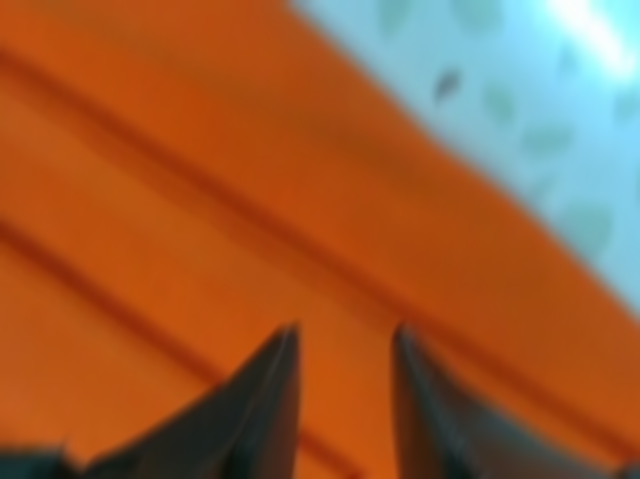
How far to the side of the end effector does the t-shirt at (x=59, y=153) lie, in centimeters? 8.6 centimeters left.
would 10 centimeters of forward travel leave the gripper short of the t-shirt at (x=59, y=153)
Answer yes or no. No.
